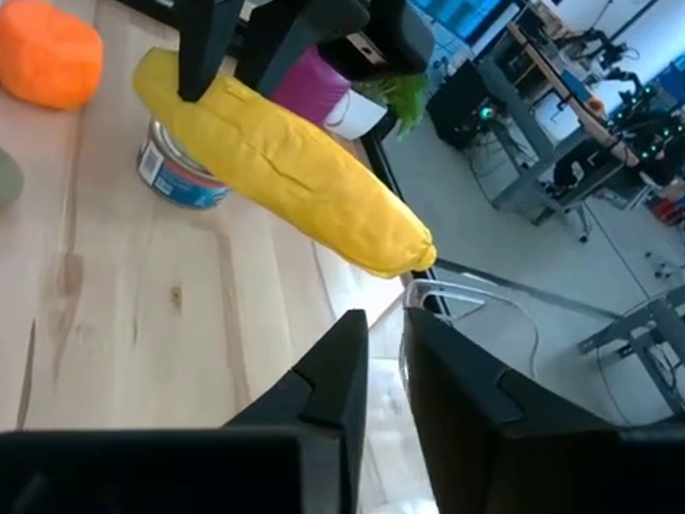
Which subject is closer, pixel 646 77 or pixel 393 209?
pixel 393 209

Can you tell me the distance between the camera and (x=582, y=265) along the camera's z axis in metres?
3.75

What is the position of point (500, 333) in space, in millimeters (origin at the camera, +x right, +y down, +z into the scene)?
(787, 381, 2332)

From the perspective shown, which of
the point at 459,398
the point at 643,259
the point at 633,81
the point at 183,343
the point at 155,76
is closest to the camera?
the point at 459,398

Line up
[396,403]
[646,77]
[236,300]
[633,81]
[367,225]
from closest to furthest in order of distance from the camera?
[367,225] < [236,300] < [396,403] < [633,81] < [646,77]

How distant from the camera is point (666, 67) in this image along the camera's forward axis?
12.053 ft

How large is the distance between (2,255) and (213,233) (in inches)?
5.86

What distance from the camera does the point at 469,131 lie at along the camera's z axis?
351.3 centimetres

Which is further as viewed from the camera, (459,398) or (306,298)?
(306,298)

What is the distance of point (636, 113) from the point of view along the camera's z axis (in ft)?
10.55

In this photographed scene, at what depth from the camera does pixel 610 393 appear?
268.6 cm

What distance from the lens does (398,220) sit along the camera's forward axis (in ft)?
0.57

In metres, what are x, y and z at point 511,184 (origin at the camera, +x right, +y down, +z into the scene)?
(1.214, -0.519, 3.341)

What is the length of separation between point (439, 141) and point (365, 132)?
2.98m

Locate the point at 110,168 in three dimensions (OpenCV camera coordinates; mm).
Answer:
(-180, -69, 368)

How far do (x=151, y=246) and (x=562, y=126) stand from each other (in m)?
3.44

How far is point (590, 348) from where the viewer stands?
2.80 m

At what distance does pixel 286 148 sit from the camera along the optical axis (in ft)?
0.55

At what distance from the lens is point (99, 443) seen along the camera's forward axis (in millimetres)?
36

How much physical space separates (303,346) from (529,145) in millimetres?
3477

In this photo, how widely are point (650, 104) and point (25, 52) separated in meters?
3.90

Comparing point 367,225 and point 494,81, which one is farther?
point 494,81

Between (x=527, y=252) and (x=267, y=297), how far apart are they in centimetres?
314.9
